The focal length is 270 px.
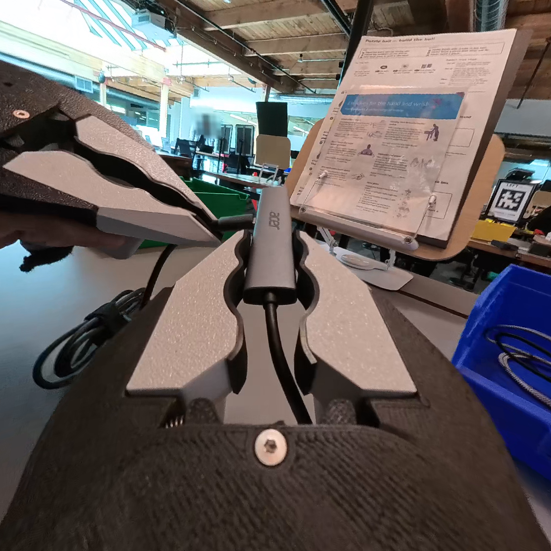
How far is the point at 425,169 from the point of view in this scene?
1.498ft

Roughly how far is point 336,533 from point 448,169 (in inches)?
20.93

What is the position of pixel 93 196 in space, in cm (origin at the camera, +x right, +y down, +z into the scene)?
(-8.9, -3.9, 12.8)

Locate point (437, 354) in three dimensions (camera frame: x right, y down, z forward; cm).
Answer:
(4.2, 2.0, 7.4)

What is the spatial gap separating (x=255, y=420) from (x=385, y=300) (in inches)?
6.27

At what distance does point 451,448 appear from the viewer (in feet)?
0.185

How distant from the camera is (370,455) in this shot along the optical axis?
51 mm

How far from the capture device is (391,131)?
0.493 m

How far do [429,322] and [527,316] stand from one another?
0.436 feet

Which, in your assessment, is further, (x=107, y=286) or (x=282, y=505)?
(x=107, y=286)

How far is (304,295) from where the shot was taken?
106 millimetres

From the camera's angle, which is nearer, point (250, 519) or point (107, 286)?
point (250, 519)

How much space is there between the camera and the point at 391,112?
0.502 m

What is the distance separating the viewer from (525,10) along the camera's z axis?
3.494 metres

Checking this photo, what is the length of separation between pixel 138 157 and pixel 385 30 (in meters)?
6.351

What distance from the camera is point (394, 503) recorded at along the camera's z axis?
4.6cm

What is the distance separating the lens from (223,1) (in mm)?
4534

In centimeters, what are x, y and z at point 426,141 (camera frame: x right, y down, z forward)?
(26.4, -23.7, 46.5)

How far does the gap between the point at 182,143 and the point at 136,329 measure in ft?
16.127

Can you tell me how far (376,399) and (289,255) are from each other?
0.072m
